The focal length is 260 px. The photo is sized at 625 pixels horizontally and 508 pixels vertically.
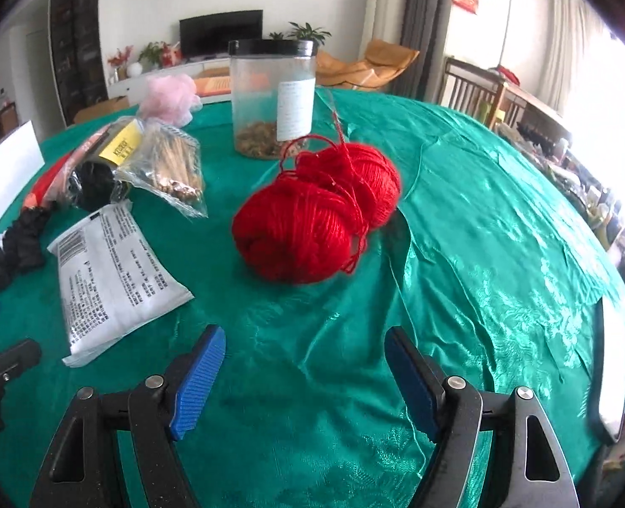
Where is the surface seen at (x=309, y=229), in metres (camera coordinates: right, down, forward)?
(-0.001, -0.010, 0.108)

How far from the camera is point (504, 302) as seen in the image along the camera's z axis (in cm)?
14.1

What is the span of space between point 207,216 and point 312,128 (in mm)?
185

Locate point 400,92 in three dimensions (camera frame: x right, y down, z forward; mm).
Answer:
(841, -1518, 2018)

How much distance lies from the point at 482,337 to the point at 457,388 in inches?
3.02

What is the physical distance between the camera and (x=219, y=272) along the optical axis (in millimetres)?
141

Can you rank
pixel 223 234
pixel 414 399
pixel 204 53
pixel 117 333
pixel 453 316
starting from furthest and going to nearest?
pixel 204 53
pixel 223 234
pixel 453 316
pixel 117 333
pixel 414 399

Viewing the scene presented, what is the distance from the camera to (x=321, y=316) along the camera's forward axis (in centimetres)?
12.8

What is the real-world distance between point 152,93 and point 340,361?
0.361 m

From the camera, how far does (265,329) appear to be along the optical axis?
120 millimetres

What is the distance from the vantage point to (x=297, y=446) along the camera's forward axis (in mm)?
84

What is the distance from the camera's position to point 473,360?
11.2 centimetres

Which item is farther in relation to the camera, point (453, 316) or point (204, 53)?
point (204, 53)

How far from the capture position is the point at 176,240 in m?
0.154

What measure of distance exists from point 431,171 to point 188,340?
0.869ft

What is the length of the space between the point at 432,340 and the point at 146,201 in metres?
0.224

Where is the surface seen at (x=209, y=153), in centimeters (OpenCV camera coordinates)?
(-10.3, -10.3, 23.6)

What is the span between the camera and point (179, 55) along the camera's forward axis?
1.805m

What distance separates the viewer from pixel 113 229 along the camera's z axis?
13.5cm

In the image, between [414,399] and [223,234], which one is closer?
[414,399]

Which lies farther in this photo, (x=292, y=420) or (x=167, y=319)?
(x=167, y=319)

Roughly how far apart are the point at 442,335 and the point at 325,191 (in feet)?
0.313

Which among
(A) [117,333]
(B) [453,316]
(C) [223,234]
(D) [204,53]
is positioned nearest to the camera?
(A) [117,333]
